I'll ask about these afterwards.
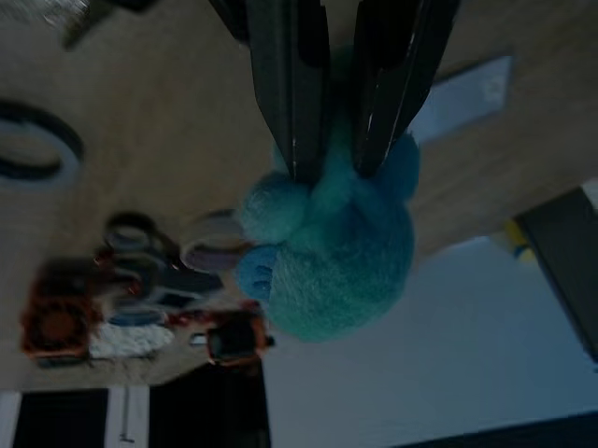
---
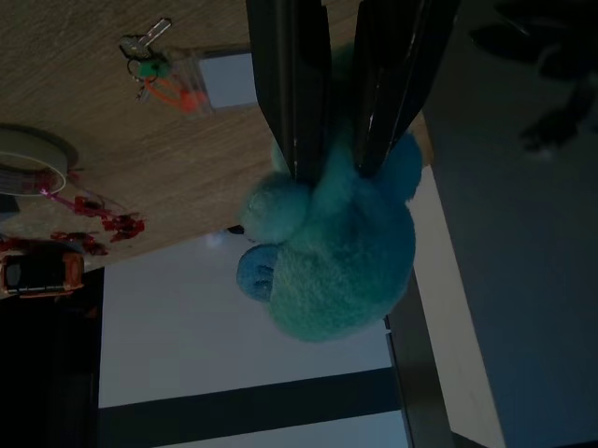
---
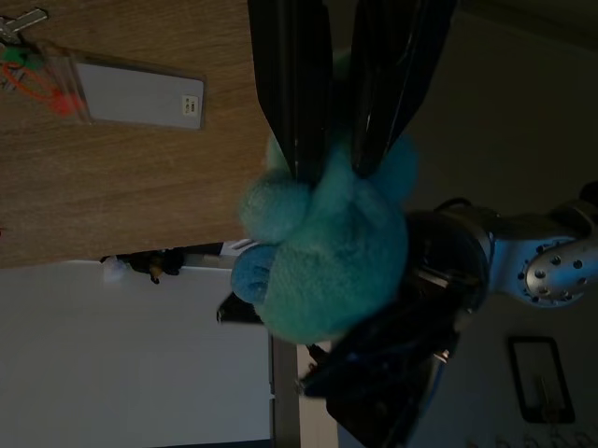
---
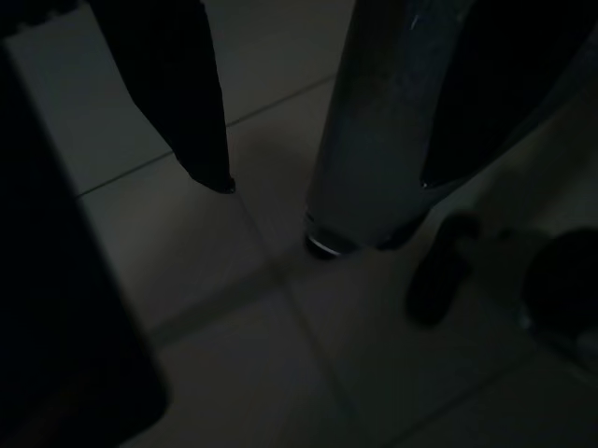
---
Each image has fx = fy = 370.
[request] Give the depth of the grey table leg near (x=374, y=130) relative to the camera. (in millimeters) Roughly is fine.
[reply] 128 mm.
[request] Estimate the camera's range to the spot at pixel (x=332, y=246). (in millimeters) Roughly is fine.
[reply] 373 mm.
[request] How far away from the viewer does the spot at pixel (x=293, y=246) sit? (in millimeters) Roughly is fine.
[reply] 568 mm.
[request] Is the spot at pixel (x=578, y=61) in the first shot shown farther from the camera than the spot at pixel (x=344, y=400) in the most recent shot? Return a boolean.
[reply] False
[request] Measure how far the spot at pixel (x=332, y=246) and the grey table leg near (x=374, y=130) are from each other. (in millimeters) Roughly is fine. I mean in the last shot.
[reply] 251 mm.
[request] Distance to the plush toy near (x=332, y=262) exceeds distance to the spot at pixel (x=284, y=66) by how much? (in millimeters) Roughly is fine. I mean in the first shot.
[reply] 31 mm.
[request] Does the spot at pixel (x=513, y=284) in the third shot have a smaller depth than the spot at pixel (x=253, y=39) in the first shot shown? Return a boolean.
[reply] False
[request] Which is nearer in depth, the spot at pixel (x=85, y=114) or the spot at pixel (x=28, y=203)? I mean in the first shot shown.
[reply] The spot at pixel (x=85, y=114).
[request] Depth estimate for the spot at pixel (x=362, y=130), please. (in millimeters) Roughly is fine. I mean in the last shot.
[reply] 131 mm.
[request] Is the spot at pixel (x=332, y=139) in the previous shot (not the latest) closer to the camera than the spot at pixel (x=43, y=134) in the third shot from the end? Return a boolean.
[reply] True
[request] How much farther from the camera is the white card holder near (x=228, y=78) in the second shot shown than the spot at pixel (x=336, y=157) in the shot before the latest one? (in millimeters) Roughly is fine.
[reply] 209 mm.
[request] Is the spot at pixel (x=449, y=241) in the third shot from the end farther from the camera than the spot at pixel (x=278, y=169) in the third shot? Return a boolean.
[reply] True
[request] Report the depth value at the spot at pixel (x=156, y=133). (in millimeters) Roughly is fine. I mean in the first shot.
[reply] 245 mm.
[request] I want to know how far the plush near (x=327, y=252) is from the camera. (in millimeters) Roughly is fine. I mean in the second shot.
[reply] 94 mm.
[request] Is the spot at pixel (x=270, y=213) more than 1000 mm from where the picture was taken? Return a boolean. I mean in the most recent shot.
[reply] False
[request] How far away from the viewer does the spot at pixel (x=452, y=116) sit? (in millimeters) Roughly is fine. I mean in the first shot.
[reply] 290 mm.
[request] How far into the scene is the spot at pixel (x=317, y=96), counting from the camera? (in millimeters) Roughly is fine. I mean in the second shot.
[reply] 71 mm.
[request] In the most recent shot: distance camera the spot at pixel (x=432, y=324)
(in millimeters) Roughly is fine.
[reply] 541 mm.
